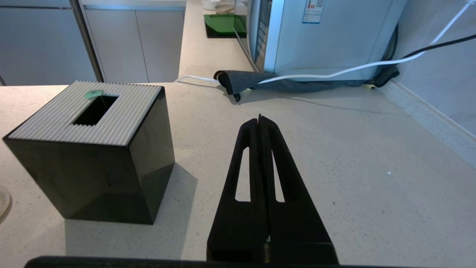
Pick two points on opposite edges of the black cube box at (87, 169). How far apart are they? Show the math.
Physical size ≈ 18.9 cm
Edges: (84, 219), (93, 82)
Size in pixels = √((93 − 84)² + (219 − 82)²) = 137 px
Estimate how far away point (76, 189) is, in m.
0.29
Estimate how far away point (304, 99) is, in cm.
61.8
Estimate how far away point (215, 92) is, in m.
0.63
